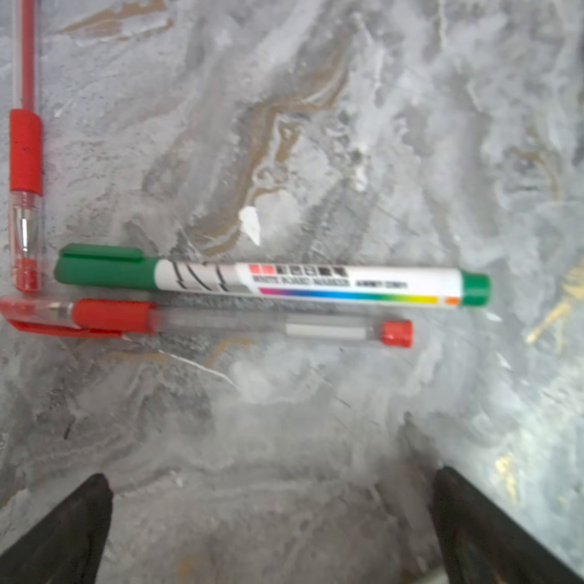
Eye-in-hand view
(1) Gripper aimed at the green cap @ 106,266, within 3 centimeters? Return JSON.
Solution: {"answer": false}
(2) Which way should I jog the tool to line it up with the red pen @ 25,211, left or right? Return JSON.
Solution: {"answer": "left"}
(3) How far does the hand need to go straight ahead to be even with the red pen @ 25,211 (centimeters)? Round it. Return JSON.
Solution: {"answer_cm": 7}
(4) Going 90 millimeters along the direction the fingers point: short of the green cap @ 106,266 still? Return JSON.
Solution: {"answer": false}
